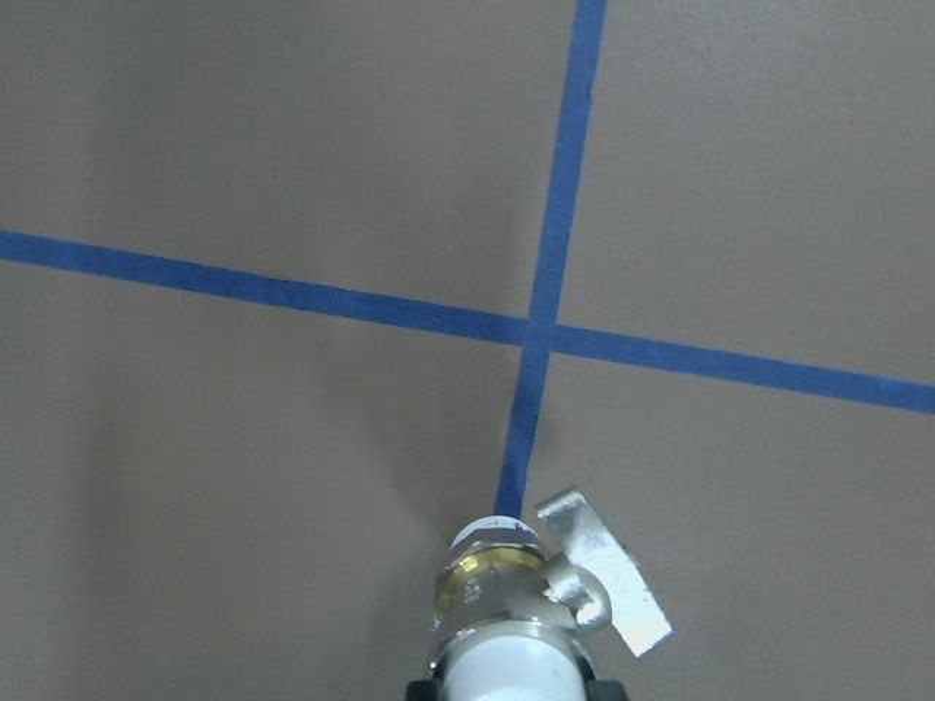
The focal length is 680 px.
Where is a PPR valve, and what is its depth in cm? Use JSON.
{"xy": [509, 596], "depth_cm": 16.9}
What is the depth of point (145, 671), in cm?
25.2
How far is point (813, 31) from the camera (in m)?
0.223
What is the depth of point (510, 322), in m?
0.235
